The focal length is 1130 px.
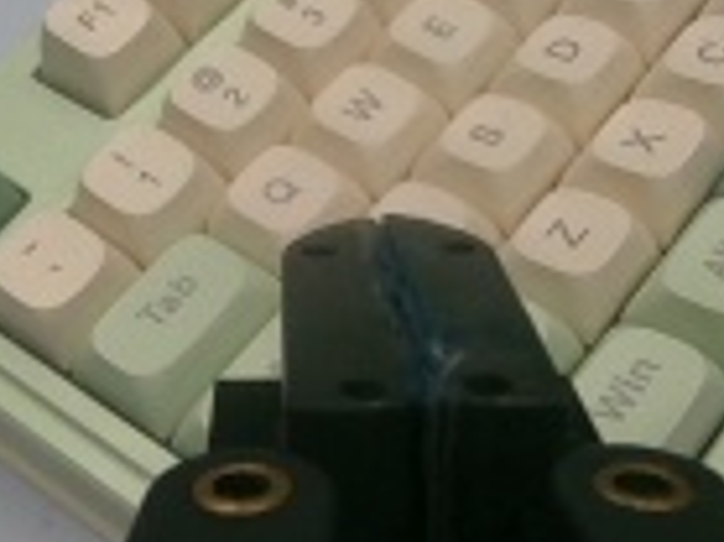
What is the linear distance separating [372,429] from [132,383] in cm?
6.8

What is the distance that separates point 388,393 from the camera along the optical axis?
8.6 centimetres

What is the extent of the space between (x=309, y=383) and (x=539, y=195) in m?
0.080

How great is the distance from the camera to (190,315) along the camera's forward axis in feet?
0.492

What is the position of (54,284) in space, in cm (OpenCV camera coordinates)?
(-4.2, 0.2, 15.3)

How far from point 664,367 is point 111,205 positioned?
0.078 metres

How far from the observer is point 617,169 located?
0.155m

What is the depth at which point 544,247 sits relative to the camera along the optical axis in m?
0.149

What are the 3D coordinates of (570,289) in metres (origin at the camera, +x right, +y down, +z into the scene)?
(0.026, 0.003, 0.145)

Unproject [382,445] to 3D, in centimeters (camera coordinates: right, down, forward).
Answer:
(0.2, 1.3, 8.5)

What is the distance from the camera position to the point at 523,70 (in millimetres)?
169

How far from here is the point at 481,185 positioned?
15.8 centimetres

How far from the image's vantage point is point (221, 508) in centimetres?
7.5

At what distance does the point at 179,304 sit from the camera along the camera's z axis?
0.151 metres

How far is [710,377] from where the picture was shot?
0.446ft
